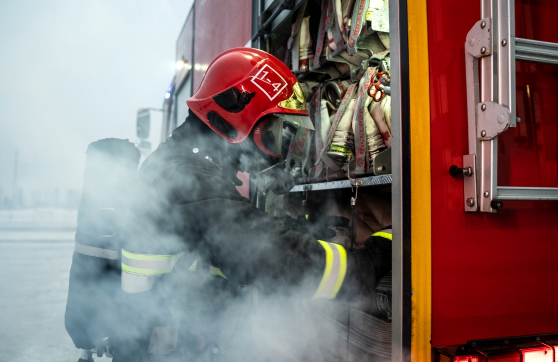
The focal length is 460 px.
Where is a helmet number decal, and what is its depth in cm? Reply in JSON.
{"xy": [269, 81], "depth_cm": 122.5}
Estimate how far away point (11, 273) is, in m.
1.140
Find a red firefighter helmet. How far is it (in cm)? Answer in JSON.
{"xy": [249, 98], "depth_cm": 120.4}
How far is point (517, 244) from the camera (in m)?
0.836
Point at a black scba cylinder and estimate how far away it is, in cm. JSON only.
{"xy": [100, 242], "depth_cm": 110.9}
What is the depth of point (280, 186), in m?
1.317
